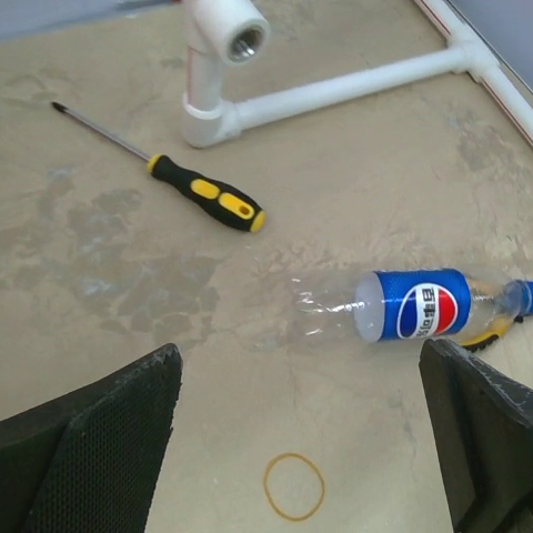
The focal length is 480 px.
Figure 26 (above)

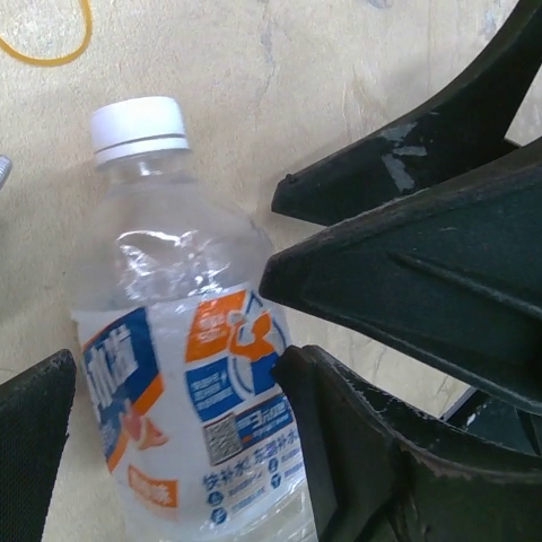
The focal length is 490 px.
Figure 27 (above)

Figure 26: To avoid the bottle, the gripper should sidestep left.
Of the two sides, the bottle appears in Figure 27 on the left.
